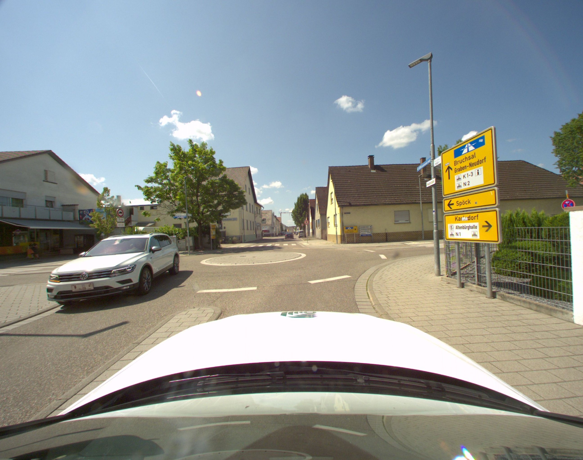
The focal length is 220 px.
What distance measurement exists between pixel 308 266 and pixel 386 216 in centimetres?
1605

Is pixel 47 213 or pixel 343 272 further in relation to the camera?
pixel 47 213

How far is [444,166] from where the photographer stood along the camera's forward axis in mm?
5348

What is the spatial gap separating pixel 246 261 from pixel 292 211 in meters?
51.6

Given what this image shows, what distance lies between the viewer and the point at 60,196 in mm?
22776

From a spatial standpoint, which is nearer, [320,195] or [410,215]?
[410,215]

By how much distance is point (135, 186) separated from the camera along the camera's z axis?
19.8 metres

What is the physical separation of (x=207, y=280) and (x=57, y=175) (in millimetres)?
27647

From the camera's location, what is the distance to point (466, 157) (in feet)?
15.6

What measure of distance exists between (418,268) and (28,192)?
31453 mm

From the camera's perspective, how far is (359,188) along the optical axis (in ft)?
77.6

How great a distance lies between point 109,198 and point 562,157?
40618 mm

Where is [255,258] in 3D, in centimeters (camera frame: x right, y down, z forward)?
(-210, 157, 1157)

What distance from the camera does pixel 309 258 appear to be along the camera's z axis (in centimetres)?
1143

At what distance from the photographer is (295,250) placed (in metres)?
17.0

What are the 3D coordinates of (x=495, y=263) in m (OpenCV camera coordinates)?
(5.46, 0.93, 5.95)

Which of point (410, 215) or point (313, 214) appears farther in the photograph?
point (313, 214)

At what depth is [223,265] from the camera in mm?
10182

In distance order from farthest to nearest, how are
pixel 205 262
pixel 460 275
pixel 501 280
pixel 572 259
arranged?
1. pixel 205 262
2. pixel 460 275
3. pixel 501 280
4. pixel 572 259

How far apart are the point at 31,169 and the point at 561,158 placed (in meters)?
50.9

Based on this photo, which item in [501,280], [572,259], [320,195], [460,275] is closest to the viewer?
[572,259]

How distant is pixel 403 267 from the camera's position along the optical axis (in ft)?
26.0

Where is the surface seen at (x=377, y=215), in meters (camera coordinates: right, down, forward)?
(8.34, -1.29, 22.23)
